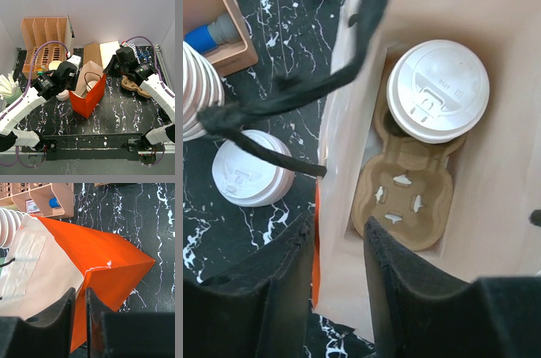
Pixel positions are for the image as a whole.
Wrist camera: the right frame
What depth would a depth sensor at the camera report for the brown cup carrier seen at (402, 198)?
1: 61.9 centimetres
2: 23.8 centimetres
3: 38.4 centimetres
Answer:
3
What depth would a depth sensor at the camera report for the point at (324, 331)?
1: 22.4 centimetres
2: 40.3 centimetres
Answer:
2
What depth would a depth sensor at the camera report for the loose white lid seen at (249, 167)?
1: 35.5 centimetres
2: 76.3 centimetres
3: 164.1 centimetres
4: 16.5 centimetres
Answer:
1
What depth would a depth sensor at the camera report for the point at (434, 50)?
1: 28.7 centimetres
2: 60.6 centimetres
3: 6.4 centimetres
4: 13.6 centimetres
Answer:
1
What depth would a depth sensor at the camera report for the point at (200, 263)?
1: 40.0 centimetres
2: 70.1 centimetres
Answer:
1
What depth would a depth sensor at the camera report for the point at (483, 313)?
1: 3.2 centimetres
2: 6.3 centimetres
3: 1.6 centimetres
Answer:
1
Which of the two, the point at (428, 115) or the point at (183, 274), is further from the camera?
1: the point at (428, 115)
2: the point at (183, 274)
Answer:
2
